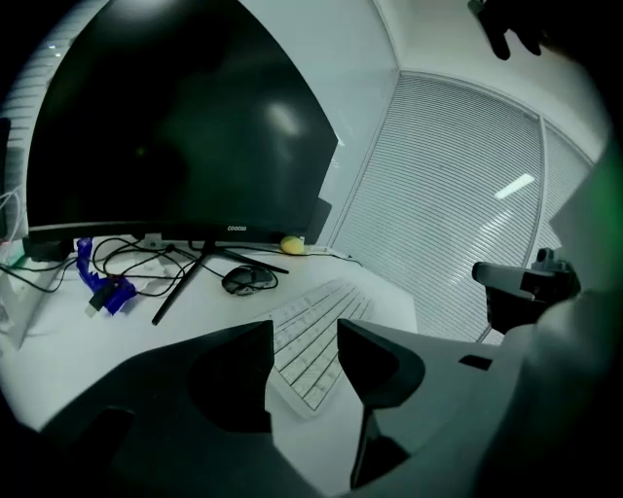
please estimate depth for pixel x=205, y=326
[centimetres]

17.4

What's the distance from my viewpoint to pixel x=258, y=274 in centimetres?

29.9

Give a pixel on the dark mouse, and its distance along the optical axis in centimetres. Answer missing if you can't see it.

x=250, y=278, 27.3 cm

